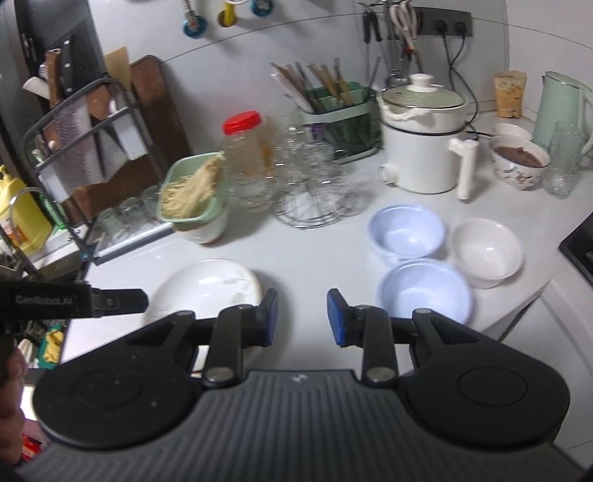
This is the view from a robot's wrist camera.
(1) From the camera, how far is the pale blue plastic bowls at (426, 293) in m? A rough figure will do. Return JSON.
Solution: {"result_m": 0.34}
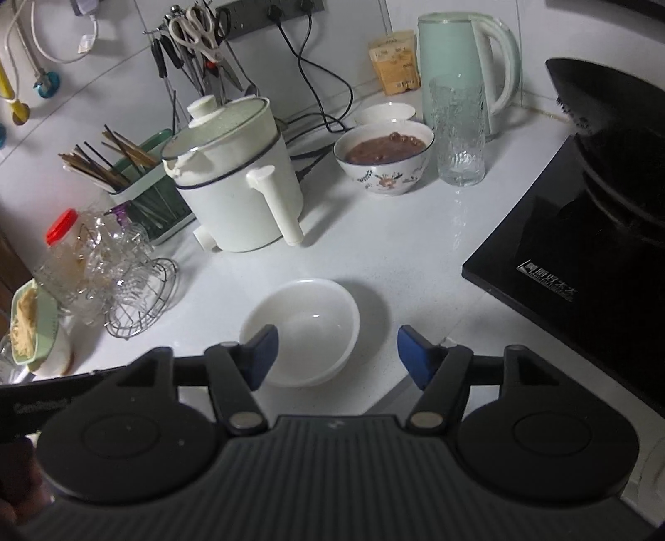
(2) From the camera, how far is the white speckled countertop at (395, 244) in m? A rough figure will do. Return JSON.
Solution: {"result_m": 0.38}
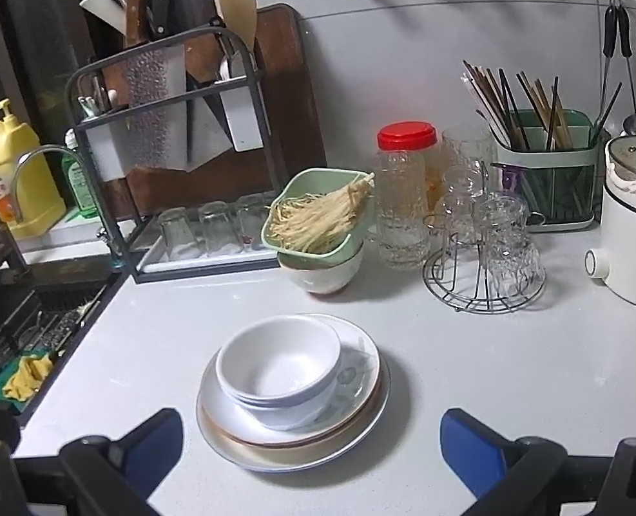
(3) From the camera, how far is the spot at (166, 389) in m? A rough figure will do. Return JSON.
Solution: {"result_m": 0.55}
